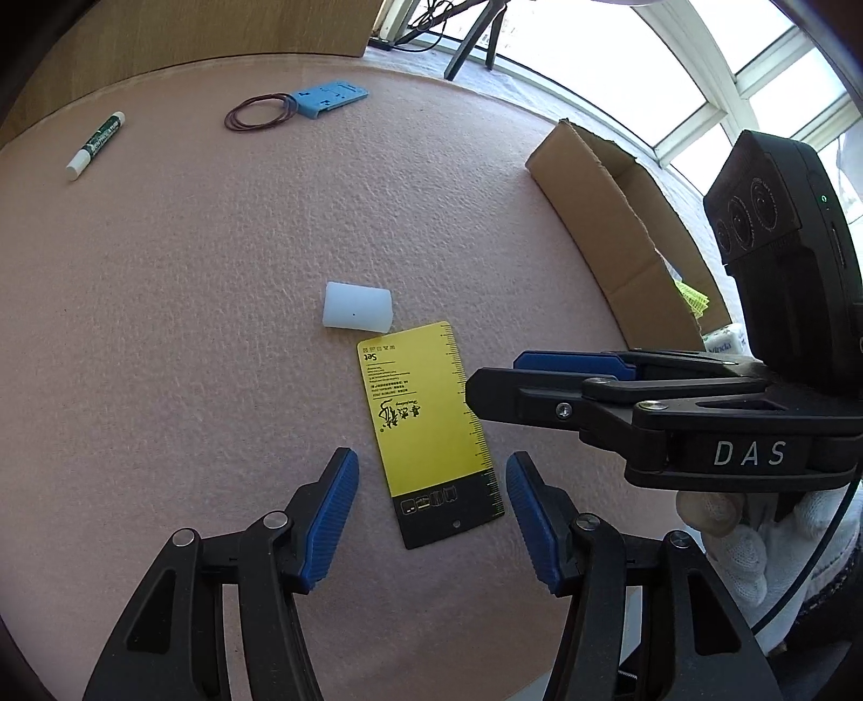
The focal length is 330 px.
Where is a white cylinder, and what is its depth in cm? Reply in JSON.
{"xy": [358, 306], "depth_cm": 13.9}
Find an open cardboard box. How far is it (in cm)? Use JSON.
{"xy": [609, 217], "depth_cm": 20.9}
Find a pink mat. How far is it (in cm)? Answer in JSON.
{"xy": [190, 323], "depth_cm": 11.5}
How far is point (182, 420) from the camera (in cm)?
10.3
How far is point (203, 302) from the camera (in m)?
0.121
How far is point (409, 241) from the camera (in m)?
0.177
